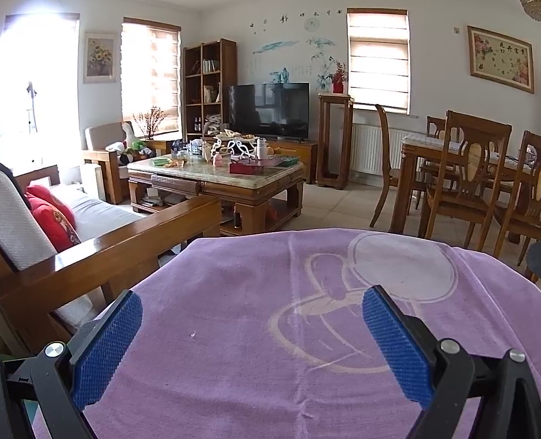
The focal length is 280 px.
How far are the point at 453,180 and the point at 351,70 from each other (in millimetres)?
2446

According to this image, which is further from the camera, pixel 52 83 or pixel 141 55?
pixel 141 55

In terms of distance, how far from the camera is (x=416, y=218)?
2371 mm

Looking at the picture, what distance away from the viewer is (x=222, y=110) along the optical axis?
3.909m

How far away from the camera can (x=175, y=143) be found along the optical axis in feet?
8.020

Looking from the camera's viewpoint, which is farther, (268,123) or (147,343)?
(268,123)

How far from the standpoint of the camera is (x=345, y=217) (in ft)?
8.004

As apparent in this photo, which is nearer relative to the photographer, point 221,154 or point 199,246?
point 199,246

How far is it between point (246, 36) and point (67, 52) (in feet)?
8.728

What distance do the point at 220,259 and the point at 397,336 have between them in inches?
12.23

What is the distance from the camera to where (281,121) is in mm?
3549

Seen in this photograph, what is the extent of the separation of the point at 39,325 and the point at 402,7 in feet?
14.118

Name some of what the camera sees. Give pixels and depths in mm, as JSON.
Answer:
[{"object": "TV", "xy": [270, 110], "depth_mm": 3583}, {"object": "purple cloth", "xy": [259, 363], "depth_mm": 215}, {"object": "cluttered coffee table", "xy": [214, 180], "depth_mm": 1855}, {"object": "wooden sofa", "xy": [88, 247], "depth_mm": 691}]

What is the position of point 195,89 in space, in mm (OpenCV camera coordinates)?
(-1189, -2125, 4039)

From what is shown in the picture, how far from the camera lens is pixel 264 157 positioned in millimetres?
2118

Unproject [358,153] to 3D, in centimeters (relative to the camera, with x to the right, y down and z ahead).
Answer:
(114.4, -84.1, 338.6)

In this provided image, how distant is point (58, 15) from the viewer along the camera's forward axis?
1.892 meters

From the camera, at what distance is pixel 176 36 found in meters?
3.617
